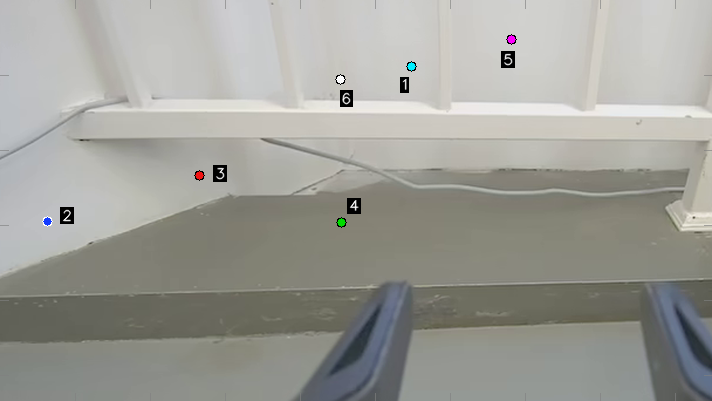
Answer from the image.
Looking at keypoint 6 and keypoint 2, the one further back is keypoint 6.
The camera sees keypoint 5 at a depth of 0.92 meters.
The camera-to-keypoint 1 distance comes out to 0.97 meters.
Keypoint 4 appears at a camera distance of 0.87 meters.
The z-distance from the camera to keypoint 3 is 0.93 meters.
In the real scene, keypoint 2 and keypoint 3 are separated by 0.20 meters, point to point.
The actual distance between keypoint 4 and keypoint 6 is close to 0.26 meters.
